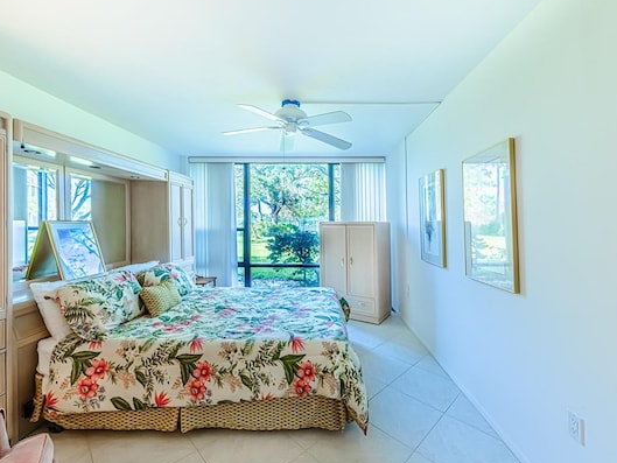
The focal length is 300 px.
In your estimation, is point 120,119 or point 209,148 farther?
point 209,148

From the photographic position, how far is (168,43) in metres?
1.77

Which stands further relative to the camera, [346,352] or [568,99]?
[346,352]

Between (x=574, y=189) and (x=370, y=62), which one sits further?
(x=370, y=62)

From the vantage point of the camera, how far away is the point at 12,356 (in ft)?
5.72

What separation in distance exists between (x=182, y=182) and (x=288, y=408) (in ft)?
10.3

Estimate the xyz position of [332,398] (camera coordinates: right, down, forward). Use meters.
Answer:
(0.15, 1.04, 1.87)

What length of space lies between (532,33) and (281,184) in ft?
12.0

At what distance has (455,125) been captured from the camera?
249 cm

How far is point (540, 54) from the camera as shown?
157cm

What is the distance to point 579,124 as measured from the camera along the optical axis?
136 centimetres

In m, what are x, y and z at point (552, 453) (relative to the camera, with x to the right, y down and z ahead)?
(1.21, 1.10, 1.54)

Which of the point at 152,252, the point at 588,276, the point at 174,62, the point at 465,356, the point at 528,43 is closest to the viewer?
the point at 588,276

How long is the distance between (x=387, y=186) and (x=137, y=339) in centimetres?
392

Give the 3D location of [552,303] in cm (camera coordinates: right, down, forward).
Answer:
(120, 36, 153)

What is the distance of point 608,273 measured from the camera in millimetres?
1234

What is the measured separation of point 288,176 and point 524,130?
354 centimetres

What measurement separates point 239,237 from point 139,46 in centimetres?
334

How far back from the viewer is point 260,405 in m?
1.91

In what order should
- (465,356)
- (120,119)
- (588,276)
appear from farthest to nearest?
1. (120,119)
2. (465,356)
3. (588,276)

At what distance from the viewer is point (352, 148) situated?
4.32 meters

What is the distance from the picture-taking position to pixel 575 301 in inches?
54.9

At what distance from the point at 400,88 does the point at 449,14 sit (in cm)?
85
